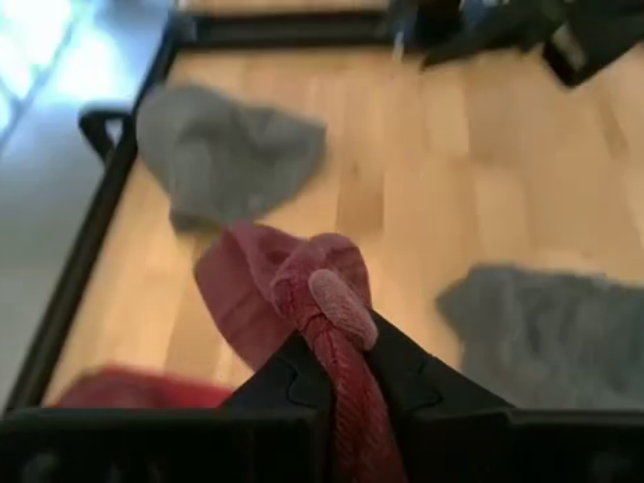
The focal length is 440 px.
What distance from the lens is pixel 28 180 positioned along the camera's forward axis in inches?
65.57

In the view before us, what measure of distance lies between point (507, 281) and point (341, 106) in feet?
0.912

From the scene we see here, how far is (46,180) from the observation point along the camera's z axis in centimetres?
165.9

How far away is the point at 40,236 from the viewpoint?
59.41 inches

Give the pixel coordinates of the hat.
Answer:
(269, 274)

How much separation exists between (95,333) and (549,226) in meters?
0.434

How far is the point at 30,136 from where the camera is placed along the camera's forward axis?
181.0 cm

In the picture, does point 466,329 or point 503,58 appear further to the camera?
point 503,58

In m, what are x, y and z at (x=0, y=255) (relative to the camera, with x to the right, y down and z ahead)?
(-1.142, 0.050, 1.475)

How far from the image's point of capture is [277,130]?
461mm

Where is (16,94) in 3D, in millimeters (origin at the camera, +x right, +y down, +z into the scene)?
(-1442, -695, 1969)

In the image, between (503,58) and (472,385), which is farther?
(503,58)

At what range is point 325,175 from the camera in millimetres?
470

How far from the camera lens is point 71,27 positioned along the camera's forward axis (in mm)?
2246

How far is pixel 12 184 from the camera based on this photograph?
5.453 ft

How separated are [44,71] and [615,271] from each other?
2.480 meters

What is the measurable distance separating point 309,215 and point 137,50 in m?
2.089

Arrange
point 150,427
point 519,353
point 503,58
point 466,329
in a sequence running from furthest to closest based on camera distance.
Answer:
point 503,58, point 466,329, point 519,353, point 150,427
